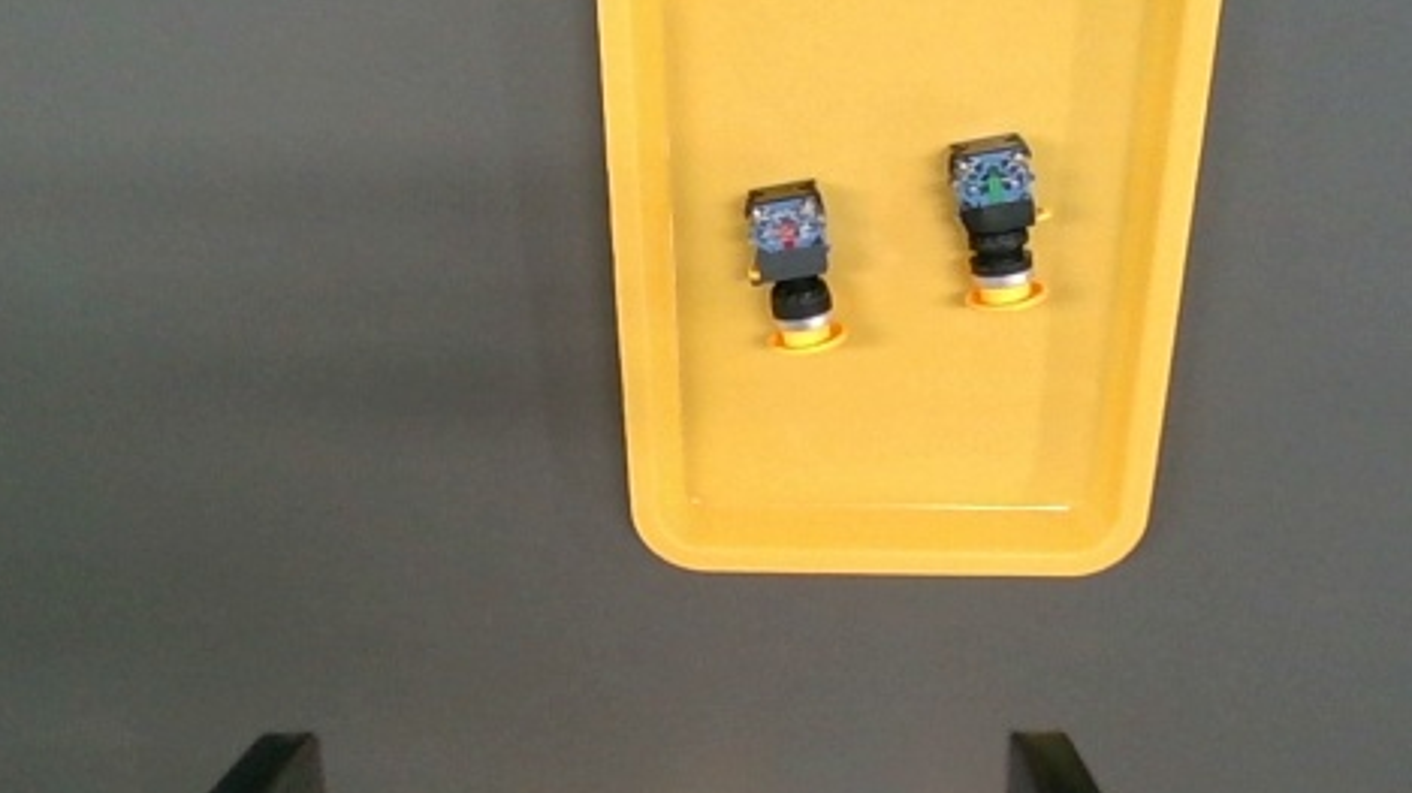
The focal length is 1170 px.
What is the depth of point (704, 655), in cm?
68.0
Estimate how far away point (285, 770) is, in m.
0.14
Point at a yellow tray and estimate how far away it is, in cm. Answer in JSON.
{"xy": [788, 40], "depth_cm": 53.3}
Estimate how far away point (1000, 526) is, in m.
0.62
